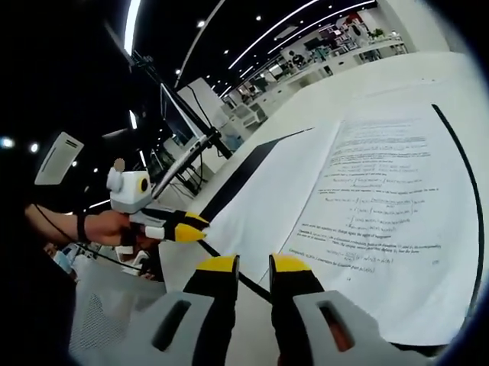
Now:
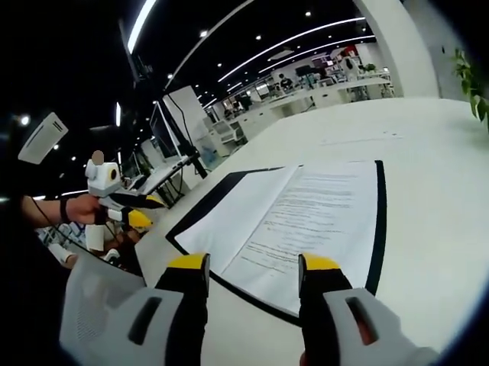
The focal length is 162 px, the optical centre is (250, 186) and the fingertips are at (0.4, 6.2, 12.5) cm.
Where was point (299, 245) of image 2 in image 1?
[384, 218]
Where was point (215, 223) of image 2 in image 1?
[247, 205]
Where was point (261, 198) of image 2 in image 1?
[305, 162]
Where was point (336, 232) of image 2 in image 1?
[430, 192]
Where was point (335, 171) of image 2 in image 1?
[391, 117]
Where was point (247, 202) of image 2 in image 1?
[287, 170]
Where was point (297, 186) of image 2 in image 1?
[350, 139]
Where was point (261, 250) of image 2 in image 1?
[322, 236]
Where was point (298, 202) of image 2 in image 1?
[359, 157]
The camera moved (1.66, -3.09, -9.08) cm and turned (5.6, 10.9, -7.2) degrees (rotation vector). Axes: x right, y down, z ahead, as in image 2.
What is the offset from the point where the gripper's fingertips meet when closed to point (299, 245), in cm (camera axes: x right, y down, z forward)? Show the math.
Match in image 1: (384, 218)
Lens distortion: too large to triangulate
Depth ≈ 19.8 cm
Right of the camera ≈ 6.5 cm
Down from the camera ≈ 7.8 cm
Offset = (right, down, depth) - fingertips = (6.5, 7.8, 19.8) - (0.4, 6.2, 12.5) = (6.1, 1.6, 7.3) cm
Between the fingers? no
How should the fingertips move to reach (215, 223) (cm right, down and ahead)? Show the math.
Match in image 1: (247, 205)
Lens distortion: small
Corrected for the turn = (247, 205) rotated by (-5.6, -10.9, 7.2) degrees = (212, 219)
Disparity in y = 219 - 223 = -4 px, too small to triangulate
Depth ≈ 34.8 cm
Right of the camera ≈ -7.8 cm
Down from the camera ≈ 8.1 cm
Offset = (right, down, depth) - fingertips = (-7.8, 8.1, 34.8) - (0.4, 6.2, 12.5) = (-8.2, 1.9, 22.3) cm
Between the fingers? no
